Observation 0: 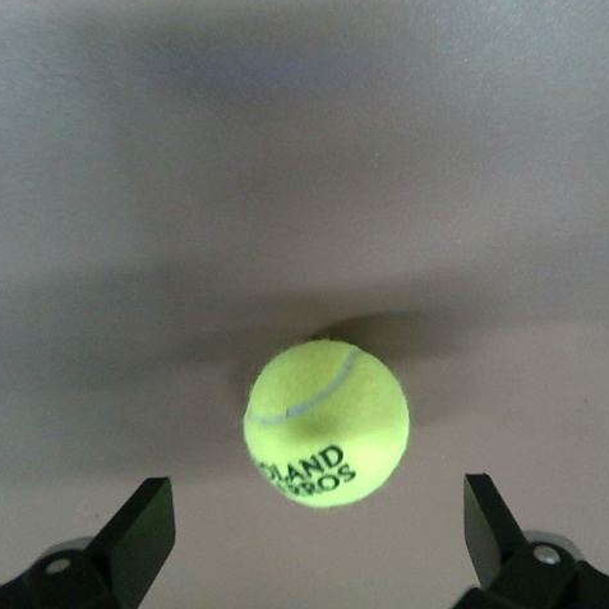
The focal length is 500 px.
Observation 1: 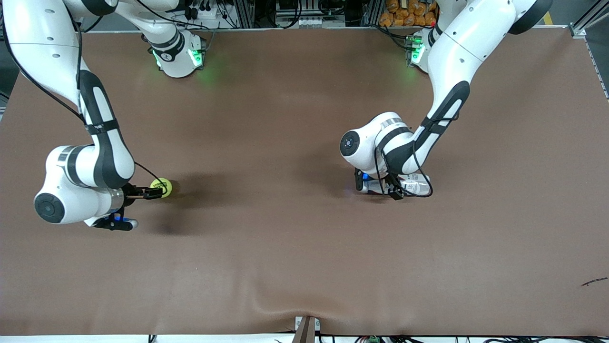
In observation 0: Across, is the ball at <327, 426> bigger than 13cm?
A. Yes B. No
B. No
